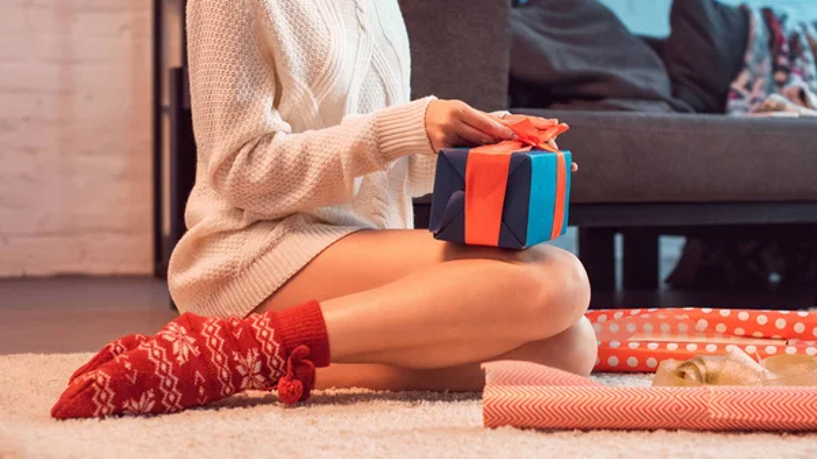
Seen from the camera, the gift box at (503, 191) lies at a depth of 192.1 centimeters.
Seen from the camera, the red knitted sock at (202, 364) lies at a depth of 188.2 centimeters.
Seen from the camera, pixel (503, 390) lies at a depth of 181.3 centimeters.
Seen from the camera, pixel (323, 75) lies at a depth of 210.0 centimeters.
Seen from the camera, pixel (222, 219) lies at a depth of 209.8 centimeters.
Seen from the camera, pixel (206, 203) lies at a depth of 214.7 centimeters.
